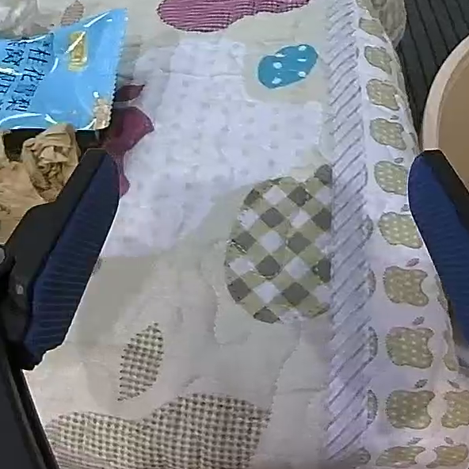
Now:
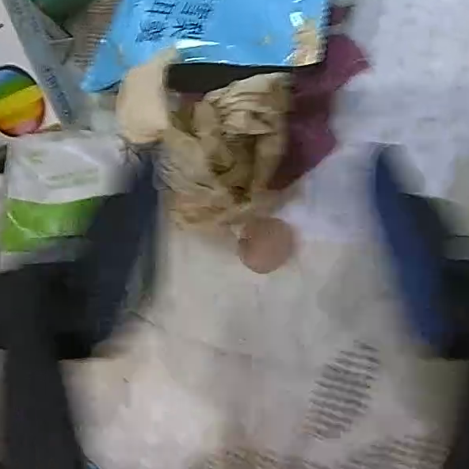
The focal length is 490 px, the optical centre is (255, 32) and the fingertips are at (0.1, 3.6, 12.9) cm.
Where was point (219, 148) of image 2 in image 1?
[37, 173]
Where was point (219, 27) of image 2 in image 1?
[40, 102]
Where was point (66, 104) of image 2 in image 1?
out of view
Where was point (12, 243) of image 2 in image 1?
out of view
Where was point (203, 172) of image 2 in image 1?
[26, 187]
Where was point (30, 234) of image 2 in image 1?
out of view
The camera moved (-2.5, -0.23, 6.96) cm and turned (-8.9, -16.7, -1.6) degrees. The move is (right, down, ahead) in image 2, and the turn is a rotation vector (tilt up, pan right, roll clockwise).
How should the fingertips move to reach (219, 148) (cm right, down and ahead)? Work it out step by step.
Same point in image 1: (37, 173)
Lens distortion: too large to triangulate
Estimated depth ≈ 15.2 cm
Right of the camera = (x − centre x) × depth ÷ focal length = (219 − 255) × 15.2 ÷ 490 = -1.1 cm
Down from the camera = (y − centre y) × depth ÷ focal length = (148 − 32) × 15.2 ÷ 490 = 3.6 cm
From the fingertips = (right, down, depth) − fingertips = (-1.1, 3.6, 15.2) − (0.1, 3.6, 12.9) = (-1.2, 0.0, 2.3) cm
Between the fingers? no
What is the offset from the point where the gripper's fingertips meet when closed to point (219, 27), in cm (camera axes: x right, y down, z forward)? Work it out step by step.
Same point in image 1: (40, 102)
Lens distortion: too large to triangulate
Estimated depth ≈ 18.9 cm
Right of the camera = (x − centre x) × depth ÷ focal length = (219 − 255) × 18.9 ÷ 490 = -1.4 cm
Down from the camera = (y − centre y) × depth ÷ focal length = (27 − 32) × 18.9 ÷ 490 = -0.2 cm
From the fingertips = (right, down, depth) − fingertips = (-1.4, -0.2, 18.9) − (0.1, 3.6, 12.9) = (-1.5, -3.8, 6.0) cm
Between the fingers? no
